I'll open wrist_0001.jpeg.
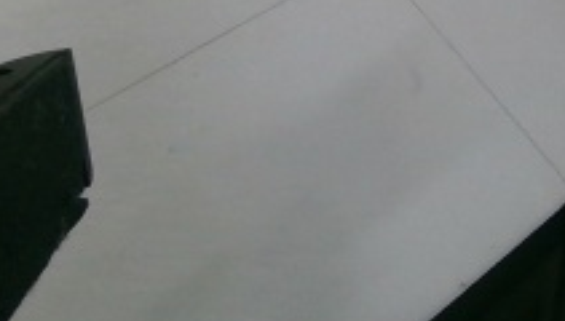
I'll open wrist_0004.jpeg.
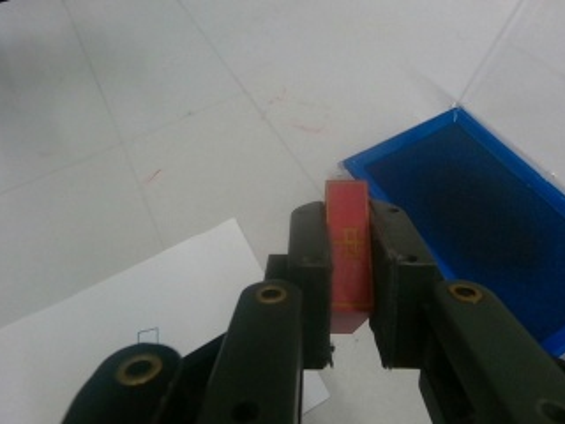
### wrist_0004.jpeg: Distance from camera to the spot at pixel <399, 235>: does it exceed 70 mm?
yes

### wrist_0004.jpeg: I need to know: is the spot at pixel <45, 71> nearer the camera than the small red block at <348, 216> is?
no

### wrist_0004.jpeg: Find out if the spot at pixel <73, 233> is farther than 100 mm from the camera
yes

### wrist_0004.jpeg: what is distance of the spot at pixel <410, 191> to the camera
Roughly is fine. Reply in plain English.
196 mm or so.

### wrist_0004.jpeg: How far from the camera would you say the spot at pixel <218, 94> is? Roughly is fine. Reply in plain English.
I'd say 282 mm.

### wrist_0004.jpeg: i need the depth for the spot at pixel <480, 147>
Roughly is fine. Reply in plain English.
Roughly 207 mm from the viewpoint.

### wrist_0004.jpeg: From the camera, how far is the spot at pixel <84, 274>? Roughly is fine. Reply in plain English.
Estimated at 213 mm.

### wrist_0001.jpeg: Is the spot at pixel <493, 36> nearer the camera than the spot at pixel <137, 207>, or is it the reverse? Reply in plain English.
The spot at pixel <137, 207> is closer.

